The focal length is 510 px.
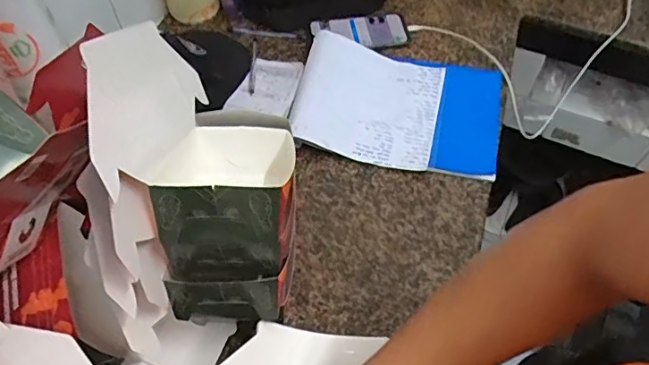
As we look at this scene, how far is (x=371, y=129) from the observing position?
0.759 m

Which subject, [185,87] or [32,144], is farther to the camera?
[185,87]

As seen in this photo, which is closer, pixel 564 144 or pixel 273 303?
pixel 273 303

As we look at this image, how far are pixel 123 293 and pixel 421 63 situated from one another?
0.583 meters

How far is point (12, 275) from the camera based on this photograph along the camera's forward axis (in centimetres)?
52.1

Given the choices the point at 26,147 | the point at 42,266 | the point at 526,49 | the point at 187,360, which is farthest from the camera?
the point at 526,49

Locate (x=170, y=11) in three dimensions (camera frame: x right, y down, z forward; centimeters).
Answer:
(-26.6, -29.5, 87.8)

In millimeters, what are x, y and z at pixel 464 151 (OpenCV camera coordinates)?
(202, -45, 736)

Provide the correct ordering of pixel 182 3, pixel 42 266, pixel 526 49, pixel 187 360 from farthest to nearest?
pixel 526 49, pixel 182 3, pixel 187 360, pixel 42 266

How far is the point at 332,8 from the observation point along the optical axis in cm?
89.6

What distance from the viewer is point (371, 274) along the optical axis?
2.113 feet

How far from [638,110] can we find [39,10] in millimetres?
991

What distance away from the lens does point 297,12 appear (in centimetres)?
88.9

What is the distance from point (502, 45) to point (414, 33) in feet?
0.487

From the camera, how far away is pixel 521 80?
102.1 cm

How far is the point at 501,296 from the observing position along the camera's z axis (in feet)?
1.307

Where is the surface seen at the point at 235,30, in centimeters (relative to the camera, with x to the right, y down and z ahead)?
(-15.3, -26.1, 87.8)

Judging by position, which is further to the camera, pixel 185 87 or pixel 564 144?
pixel 564 144

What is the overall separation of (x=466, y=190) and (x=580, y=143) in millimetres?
528

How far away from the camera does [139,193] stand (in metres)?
0.451

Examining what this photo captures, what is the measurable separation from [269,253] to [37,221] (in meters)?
0.224

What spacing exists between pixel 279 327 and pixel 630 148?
2.782ft

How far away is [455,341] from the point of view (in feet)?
1.378
